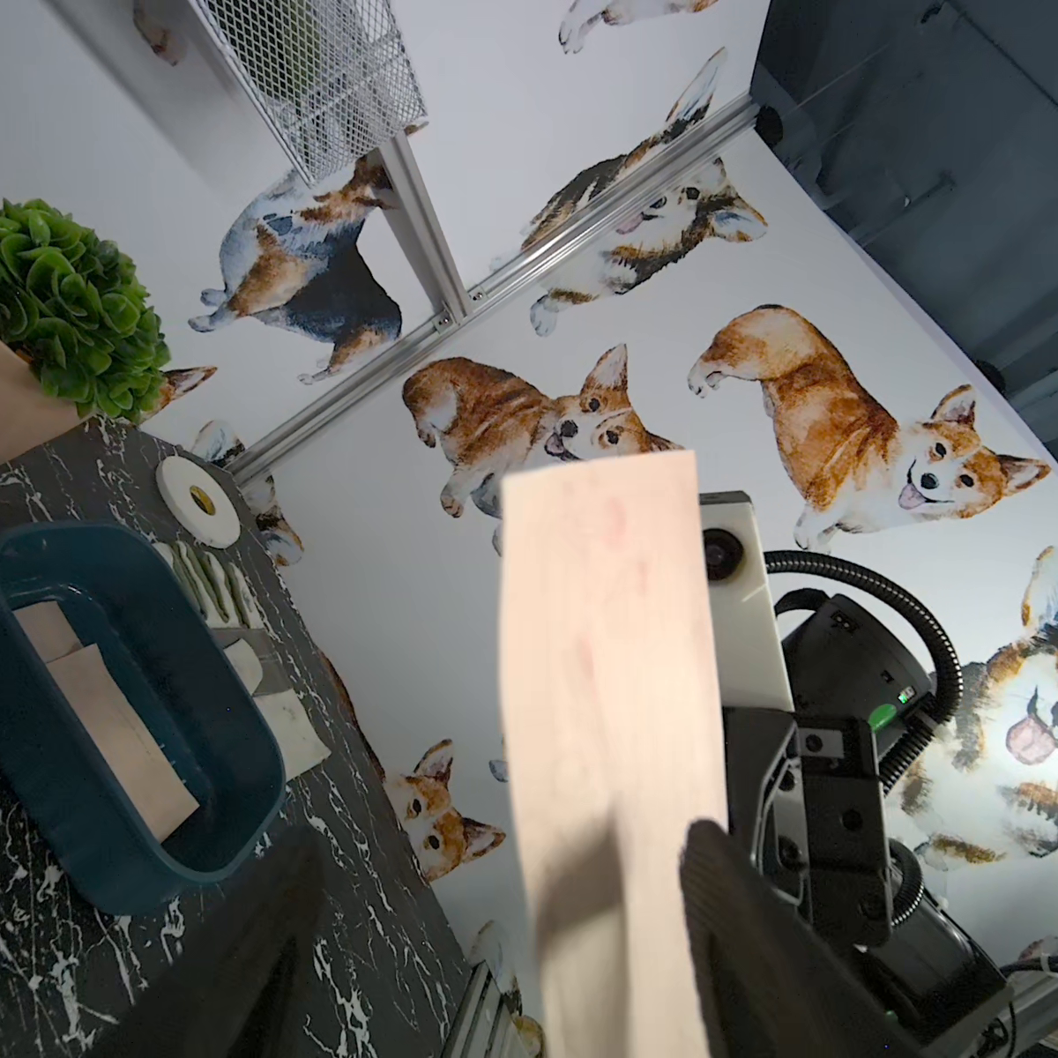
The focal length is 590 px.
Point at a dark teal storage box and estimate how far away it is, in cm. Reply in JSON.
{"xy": [85, 563], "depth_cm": 44.5}
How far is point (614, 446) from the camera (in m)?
0.850
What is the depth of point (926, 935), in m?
0.400
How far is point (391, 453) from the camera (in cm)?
90.2
